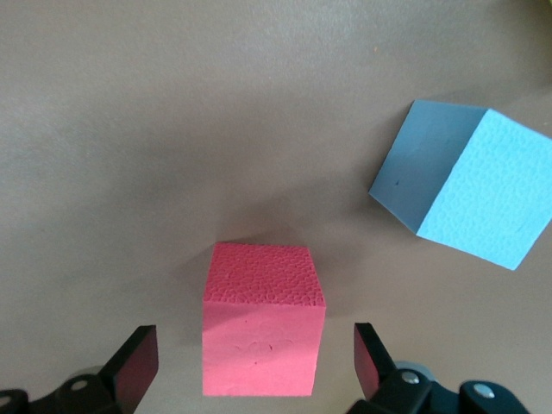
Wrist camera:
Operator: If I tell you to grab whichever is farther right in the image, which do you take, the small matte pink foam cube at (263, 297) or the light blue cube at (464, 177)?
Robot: the light blue cube
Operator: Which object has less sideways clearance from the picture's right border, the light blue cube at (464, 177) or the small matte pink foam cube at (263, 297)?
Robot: the light blue cube
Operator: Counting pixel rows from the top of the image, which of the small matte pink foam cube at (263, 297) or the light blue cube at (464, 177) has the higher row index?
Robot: the small matte pink foam cube
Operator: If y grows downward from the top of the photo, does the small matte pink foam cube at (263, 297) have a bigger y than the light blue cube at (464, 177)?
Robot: yes
